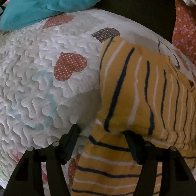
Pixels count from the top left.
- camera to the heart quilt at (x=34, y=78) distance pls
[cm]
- 12.9 cm.
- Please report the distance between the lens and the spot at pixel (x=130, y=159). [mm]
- 97 mm.
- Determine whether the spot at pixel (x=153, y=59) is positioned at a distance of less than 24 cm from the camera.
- Yep.
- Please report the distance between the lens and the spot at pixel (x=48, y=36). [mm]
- 157 mm.
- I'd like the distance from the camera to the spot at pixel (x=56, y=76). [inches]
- 5.4 in.
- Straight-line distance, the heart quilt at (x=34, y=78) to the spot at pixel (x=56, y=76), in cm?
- 4.1 cm.
